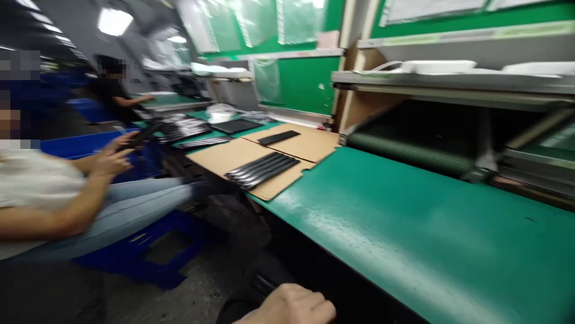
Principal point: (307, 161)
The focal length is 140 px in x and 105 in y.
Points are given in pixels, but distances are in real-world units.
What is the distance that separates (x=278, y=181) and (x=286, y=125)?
1.976 feet

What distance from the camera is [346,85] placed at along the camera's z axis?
19.67 inches

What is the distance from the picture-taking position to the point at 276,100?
90.0 cm

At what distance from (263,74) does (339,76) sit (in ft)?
1.829

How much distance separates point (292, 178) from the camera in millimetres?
468

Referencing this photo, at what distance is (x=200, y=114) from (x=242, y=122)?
0.974 ft

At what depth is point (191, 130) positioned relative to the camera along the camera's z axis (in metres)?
0.876

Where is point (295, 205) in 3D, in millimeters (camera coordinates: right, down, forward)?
(-33, 159, 392)

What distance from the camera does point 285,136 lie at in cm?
78.3

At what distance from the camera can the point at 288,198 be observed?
408 millimetres

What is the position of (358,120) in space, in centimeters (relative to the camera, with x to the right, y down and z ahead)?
(25.6, -27.3, 71.7)

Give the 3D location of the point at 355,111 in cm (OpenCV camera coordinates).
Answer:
(23.4, -32.3, 69.1)

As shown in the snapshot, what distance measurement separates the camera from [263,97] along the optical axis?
949mm

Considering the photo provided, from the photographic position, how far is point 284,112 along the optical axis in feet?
3.110

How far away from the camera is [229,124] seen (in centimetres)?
120.9

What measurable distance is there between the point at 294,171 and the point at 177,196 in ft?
2.102
